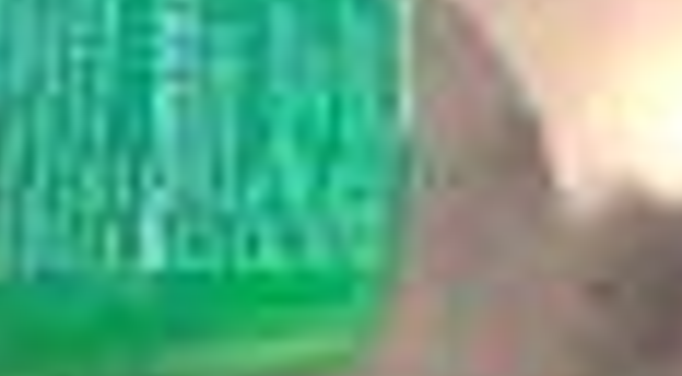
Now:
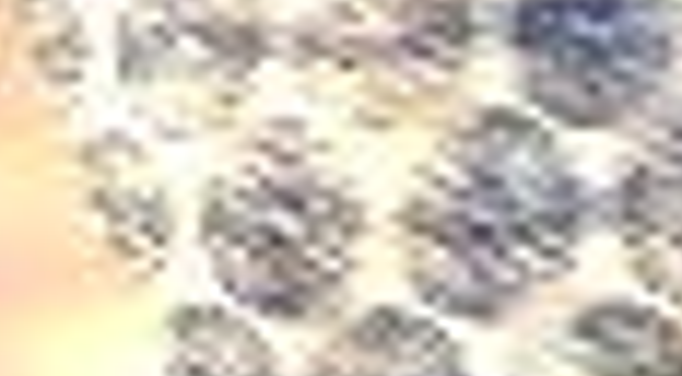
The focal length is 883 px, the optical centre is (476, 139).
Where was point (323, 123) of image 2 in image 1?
out of view
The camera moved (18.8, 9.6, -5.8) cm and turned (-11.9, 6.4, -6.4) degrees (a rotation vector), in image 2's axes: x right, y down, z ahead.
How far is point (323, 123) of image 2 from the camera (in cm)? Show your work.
Match in image 1: out of view, so can't triangulate
Depth: about 17.3 cm
